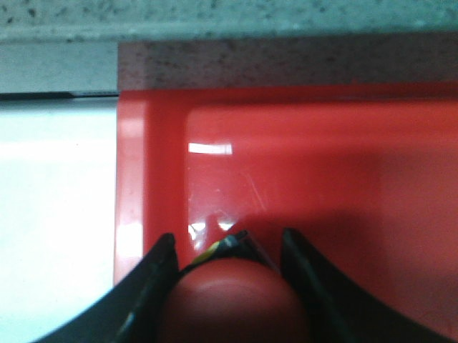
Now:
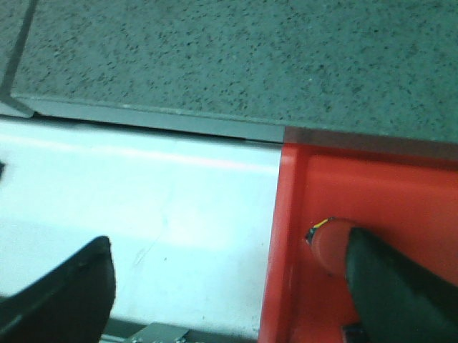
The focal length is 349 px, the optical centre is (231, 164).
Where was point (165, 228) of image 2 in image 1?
out of view
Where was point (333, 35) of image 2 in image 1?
out of view
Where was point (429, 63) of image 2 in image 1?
out of view
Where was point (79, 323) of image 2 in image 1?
on the gripper
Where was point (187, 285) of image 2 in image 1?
out of view
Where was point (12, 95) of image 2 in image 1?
out of view
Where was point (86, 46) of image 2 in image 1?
out of view
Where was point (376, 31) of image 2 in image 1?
out of view
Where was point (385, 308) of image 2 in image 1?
on the gripper
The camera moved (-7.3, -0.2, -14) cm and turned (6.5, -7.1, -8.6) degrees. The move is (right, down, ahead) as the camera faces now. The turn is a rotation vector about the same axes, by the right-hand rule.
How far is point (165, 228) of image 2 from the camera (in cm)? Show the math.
Same point in image 1: out of view, so can't triangulate
Depth by eye ≈ 32.3 cm
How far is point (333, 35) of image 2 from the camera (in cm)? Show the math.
Same point in image 1: out of view, so can't triangulate
Depth by eye ≈ 24.2 cm
